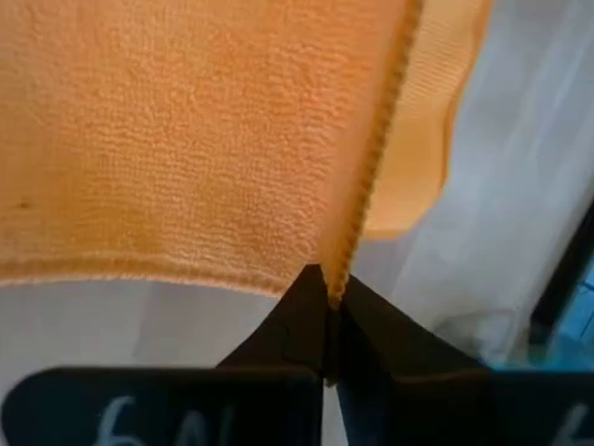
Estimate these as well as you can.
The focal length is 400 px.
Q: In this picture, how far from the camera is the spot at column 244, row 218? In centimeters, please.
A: 14.2 centimeters.
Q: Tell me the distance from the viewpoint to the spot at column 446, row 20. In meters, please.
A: 0.172 meters.
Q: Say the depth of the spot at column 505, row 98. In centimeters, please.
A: 22.4 centimeters.
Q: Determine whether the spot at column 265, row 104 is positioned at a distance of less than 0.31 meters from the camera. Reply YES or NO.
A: YES.
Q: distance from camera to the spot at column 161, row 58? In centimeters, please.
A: 11.2 centimeters.
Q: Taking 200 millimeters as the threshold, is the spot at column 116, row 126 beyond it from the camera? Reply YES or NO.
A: NO.
